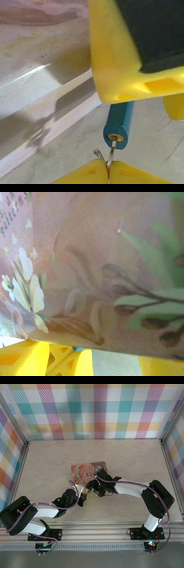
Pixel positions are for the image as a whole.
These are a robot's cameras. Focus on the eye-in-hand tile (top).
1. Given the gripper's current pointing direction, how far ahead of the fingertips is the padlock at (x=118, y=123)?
0.5 centimeters.
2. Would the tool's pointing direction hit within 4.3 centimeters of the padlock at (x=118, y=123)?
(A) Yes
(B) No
(A)
